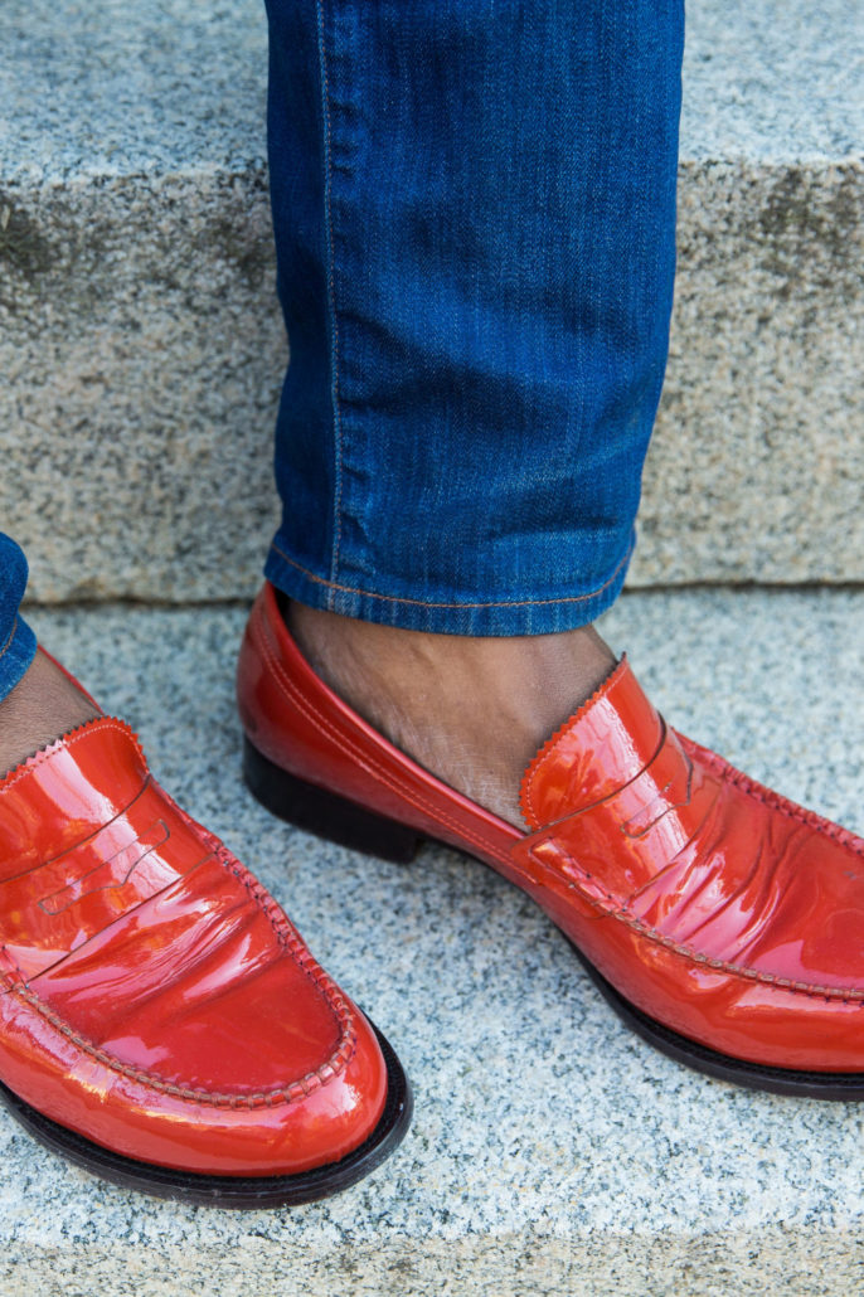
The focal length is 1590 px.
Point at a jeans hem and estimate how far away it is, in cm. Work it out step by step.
Location: (446, 612)
Edges: (267, 578), (605, 610)
Apparent size = sqrt((605 - 267)^2 + (610 - 578)^2) = 340 px
Actual size ≈ 13.2 cm
Depth = focal length * actual size / apparent size = 1590 * 13.2 / 340 = 61.7 cm
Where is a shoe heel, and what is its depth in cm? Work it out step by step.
Location: (326, 811)
Edges: (243, 770), (414, 856)
Apparent size = sqrt((414 - 243)^2 + (856 - 770)^2) = 191 px
Actual size ≈ 8.4 cm
Depth = focal length * actual size / apparent size = 1590 * 8.4 / 191 = 69.9 cm
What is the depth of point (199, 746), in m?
0.756
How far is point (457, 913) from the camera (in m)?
0.678
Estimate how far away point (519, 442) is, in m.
0.584
